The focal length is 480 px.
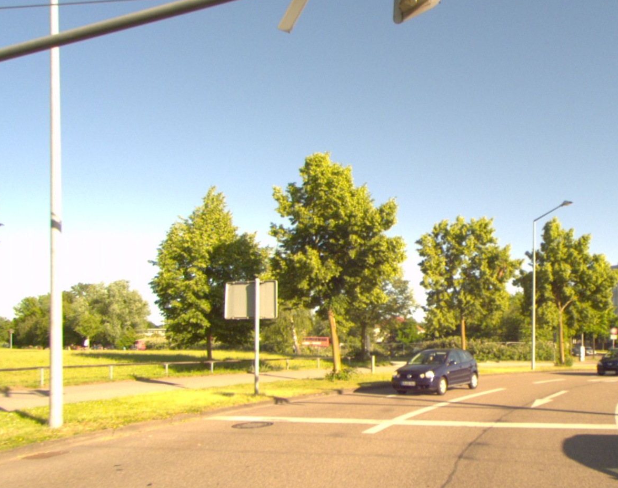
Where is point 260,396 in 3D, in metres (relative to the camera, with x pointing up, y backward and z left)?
(-4.57, -14.86, 1.44)

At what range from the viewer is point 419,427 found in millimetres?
8940

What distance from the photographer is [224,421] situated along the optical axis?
11040 mm

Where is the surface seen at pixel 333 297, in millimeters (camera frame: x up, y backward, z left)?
(-2319, -21912, -1170)

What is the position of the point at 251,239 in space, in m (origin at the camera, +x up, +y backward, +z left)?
(0.12, -27.69, 2.70)

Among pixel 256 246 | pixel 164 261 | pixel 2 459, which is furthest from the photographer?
pixel 256 246

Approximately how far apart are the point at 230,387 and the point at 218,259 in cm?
715

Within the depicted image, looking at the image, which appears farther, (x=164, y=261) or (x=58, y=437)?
(x=164, y=261)

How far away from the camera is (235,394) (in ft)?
53.9

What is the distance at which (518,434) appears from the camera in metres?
8.38

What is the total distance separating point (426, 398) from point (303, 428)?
5.64 meters

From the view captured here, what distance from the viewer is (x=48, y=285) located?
33.0ft

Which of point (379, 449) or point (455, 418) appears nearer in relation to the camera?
point (379, 449)

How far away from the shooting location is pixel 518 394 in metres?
16.3

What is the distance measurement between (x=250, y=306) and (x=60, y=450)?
23.4 feet

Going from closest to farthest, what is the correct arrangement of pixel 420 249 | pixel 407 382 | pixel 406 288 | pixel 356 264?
pixel 407 382 → pixel 356 264 → pixel 420 249 → pixel 406 288

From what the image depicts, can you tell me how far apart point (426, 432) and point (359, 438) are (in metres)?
1.28

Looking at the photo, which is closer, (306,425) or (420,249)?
(306,425)

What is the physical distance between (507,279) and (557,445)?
725 inches

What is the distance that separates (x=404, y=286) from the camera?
107 feet

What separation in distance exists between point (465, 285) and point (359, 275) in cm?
880

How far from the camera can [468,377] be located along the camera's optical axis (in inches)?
601

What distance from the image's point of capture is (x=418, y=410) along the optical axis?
1137cm
